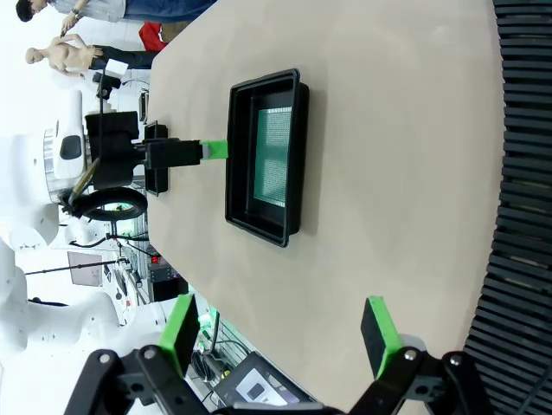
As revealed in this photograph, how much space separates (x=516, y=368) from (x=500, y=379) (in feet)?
0.048

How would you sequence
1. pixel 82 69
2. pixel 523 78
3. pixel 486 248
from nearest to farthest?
pixel 523 78 → pixel 486 248 → pixel 82 69

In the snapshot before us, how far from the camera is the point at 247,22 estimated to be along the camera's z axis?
418 mm

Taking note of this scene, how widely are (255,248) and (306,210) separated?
0.407ft

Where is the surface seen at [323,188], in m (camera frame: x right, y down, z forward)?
(0.050, -0.020, 0.323)

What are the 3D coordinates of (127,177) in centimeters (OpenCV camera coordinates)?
(-17.4, -3.6, 33.4)

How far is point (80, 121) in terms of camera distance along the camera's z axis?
0.846 feet

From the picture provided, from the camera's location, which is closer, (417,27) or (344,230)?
(417,27)

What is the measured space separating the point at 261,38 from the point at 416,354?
423mm

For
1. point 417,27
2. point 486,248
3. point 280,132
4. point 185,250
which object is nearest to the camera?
point 486,248

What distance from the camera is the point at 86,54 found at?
7.419 ft

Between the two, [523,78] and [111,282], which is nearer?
[523,78]

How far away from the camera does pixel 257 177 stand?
41.7cm

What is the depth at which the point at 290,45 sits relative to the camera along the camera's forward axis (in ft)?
1.135

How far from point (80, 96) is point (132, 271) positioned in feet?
6.251

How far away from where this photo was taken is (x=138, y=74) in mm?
3049

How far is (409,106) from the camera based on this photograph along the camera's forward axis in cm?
23.3

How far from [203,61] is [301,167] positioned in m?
0.359

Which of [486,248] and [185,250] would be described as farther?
[185,250]

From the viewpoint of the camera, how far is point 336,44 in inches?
11.37

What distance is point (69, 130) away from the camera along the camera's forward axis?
249mm

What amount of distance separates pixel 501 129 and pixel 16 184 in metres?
0.440

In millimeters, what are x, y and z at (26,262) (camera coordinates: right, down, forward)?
(-2538, 543, 2377)
